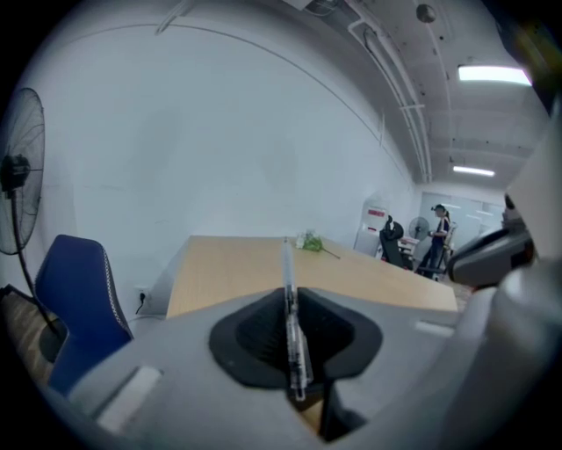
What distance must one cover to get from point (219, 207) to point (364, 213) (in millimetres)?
1563

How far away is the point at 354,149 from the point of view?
122.1 centimetres

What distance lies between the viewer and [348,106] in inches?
41.92

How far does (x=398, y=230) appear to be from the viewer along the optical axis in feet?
3.392

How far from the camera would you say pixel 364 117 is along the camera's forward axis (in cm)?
125.2

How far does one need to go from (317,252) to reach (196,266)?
599mm

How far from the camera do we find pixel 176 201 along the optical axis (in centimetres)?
55.7

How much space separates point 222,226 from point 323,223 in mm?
827

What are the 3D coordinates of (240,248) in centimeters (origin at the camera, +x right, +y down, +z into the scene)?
(-22.7, 11.8, 61.3)

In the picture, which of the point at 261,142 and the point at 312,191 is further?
the point at 312,191

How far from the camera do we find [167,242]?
22.11 inches

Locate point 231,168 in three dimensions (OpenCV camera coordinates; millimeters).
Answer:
(-311, -310, 675)

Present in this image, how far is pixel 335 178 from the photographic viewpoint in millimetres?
1139

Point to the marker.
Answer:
(291, 325)

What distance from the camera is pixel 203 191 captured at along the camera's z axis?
24.52 inches

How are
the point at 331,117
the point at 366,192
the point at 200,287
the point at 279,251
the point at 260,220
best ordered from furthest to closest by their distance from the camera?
the point at 366,192, the point at 331,117, the point at 260,220, the point at 279,251, the point at 200,287

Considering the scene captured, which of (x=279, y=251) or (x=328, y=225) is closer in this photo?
(x=279, y=251)

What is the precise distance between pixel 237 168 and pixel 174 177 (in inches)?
13.36
